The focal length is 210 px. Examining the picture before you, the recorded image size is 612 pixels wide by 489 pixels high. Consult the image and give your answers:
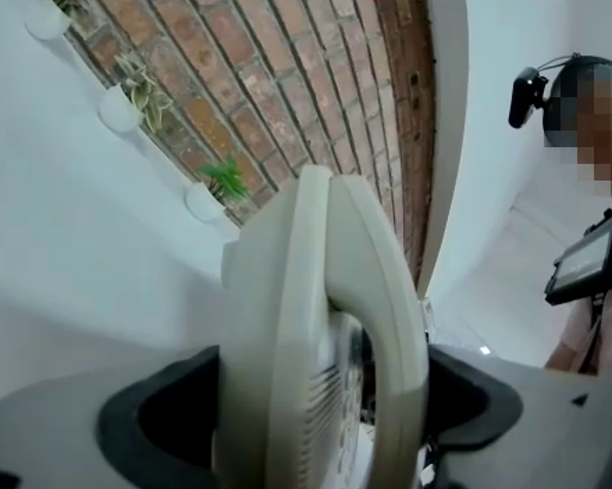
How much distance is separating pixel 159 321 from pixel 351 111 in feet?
1.72

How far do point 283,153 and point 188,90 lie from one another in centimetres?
22.0

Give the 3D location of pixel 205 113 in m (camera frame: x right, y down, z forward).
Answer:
(-0.177, -0.228, 0.313)

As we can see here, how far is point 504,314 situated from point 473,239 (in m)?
2.06

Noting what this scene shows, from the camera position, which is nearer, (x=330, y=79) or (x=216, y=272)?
(x=216, y=272)

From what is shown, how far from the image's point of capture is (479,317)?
2.57m

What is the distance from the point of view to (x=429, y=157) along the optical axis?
67.9cm

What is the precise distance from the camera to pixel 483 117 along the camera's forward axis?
1.489ft

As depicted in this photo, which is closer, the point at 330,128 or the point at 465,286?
the point at 330,128

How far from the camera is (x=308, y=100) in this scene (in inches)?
14.97

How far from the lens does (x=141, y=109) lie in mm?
178

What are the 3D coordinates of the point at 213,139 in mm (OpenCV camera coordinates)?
(-172, -193, 349)

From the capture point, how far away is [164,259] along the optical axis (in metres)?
0.19

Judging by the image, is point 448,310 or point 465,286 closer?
point 465,286

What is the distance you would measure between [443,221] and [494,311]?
2872 millimetres

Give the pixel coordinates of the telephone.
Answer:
[310,352]

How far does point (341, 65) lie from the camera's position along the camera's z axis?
1.167 feet

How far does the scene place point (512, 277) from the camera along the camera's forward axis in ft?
6.68
